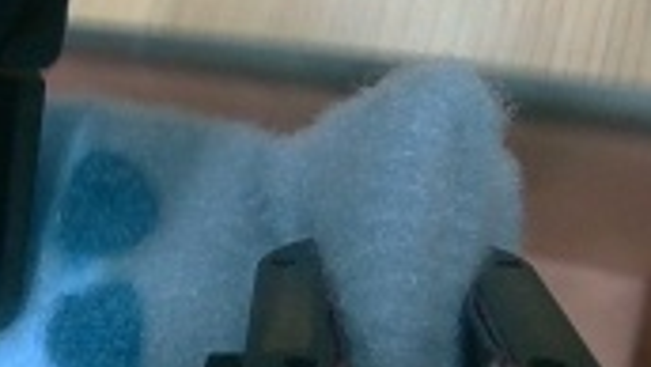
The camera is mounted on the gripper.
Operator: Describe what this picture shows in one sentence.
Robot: A close-up of two dark gripper fingers on either side of a bunched-up, fuzzy light-blue fabric with darker blue dots, with a pale wood-grain surface behind it.
Operator: Determine the distance from the blue fleece cloth near x=418, y=187 to point x=164, y=168.
Robot: Around 3.2 centimeters
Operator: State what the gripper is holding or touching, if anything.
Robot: A fold of fuzzy light-blue fabric.
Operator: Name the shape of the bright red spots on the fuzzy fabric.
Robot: The spots are blue, not red, and roundish.
Operator: For this image, is the blue fleece cloth near x=418, y=187 less than 20 centimeters away from the camera? True or false?
Robot: True
